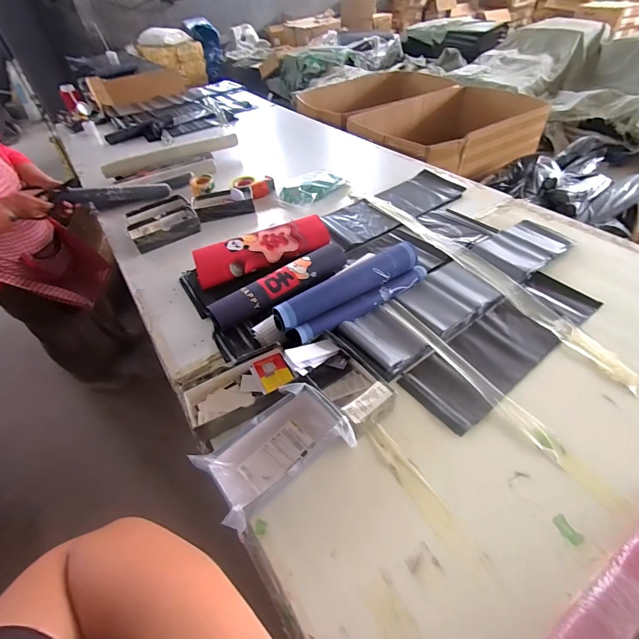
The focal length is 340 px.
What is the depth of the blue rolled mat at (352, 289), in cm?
79.1
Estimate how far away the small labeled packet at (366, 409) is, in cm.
62.9
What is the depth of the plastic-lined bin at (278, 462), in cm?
59.0
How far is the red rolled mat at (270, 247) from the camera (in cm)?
97.7
